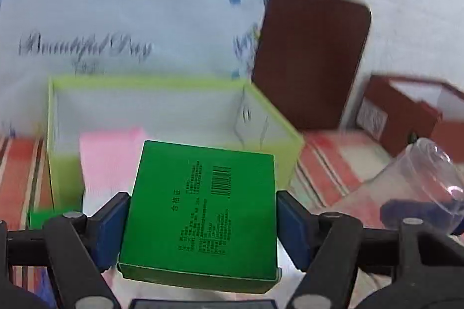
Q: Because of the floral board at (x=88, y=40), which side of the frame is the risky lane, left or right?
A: Left
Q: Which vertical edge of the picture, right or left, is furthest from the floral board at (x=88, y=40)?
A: Right
